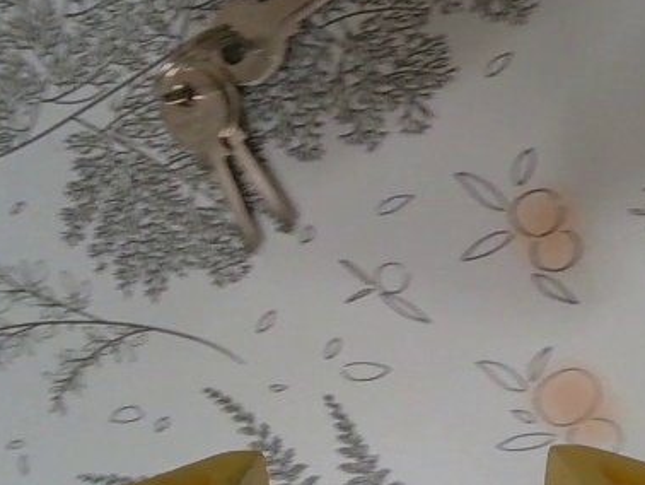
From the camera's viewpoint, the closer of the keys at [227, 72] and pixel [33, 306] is the keys at [227, 72].
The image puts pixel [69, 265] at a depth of 6.2 inches.
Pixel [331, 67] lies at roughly 5.1 inches from the camera.
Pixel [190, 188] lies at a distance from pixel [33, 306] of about 2.0 inches.
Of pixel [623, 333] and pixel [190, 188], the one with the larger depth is pixel [190, 188].
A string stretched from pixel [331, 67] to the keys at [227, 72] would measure 0.9 inches.
